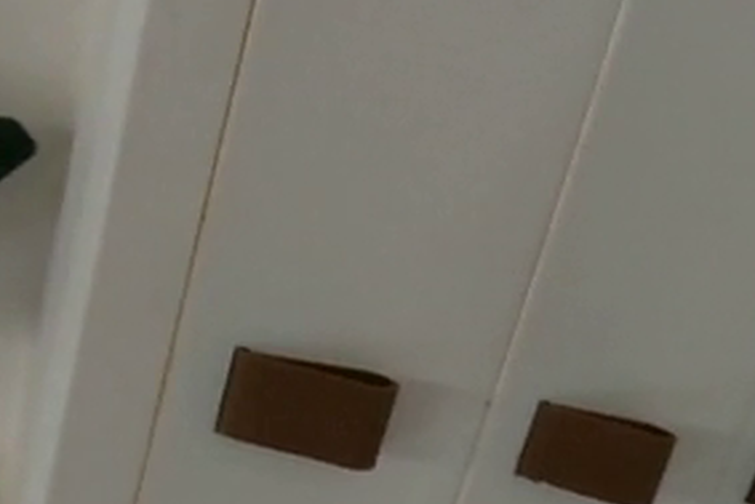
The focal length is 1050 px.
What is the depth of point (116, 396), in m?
0.21
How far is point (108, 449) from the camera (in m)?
0.21
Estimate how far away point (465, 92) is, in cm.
21.0
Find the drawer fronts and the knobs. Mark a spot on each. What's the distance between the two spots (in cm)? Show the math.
Drawer fronts: pixel (465, 289), depth ≈ 22.7 cm
Knobs: pixel (308, 406), depth ≈ 22.1 cm
Gap in the image plane ≈ 4.2 cm
Depth gap = 22.7 - 22.1 = 0.6 cm
Total distance = sqrt(gap in the image plane^2 + depth gap^2) = sqrt(4.2^2 + 0.6^2) = 4.2 cm
